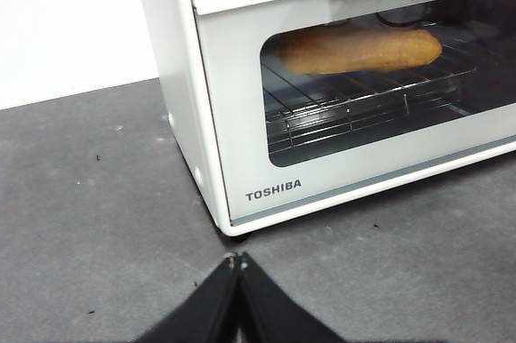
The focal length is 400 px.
### how much to nudge the hand left or right for the corn @ x=361, y=50
Right by 92 millimeters.

### Which vertical adjustment, up or down in the camera picture, aims the jaws straight at the corn @ x=361, y=50?
Up.

